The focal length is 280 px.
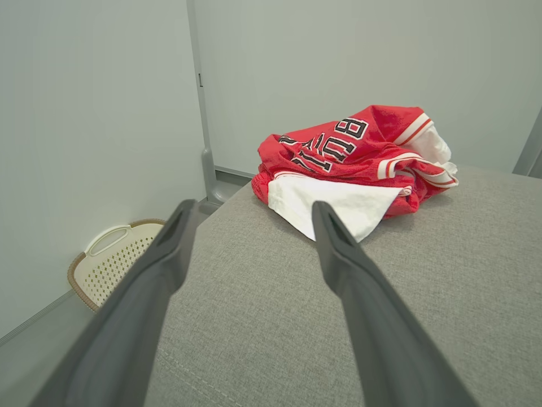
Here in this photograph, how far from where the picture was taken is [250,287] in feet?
0.878

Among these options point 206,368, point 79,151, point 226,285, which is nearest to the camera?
point 206,368

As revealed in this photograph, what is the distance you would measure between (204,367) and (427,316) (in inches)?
7.35

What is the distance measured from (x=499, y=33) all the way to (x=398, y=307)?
81.1 centimetres

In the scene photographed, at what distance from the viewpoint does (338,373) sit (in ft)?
0.693

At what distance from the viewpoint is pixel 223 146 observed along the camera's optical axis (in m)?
1.069

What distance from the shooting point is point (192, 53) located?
0.700m

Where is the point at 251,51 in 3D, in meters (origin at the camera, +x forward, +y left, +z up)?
(0.842, 0.060, 0.476)

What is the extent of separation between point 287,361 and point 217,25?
3.122 ft

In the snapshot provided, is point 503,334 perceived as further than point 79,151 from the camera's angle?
No

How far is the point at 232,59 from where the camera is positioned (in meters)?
0.879

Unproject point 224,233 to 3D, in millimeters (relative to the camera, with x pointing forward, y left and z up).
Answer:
(335, 57, -36)

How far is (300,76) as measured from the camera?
821mm

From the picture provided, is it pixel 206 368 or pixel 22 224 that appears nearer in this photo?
pixel 206 368

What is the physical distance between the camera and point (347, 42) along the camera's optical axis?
2.391ft

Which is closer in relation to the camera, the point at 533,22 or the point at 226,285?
the point at 226,285

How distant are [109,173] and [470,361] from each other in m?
0.659

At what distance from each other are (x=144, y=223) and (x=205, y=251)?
45.3 cm

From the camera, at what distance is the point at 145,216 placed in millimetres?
712

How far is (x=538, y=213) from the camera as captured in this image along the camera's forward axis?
0.344m

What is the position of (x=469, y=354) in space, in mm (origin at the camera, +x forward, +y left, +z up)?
(215, -148, -112)

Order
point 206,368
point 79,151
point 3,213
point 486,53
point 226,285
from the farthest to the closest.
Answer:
point 486,53
point 79,151
point 3,213
point 226,285
point 206,368

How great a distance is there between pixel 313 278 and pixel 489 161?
0.714m
